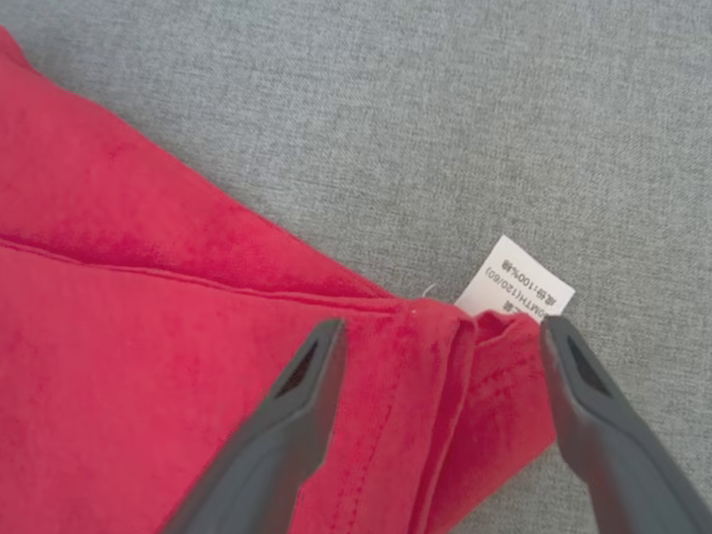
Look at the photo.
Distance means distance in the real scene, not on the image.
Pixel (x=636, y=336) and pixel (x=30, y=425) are 0.157 metres apart.
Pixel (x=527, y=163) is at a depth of 0.136 metres.
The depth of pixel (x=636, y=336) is 0.122 metres.
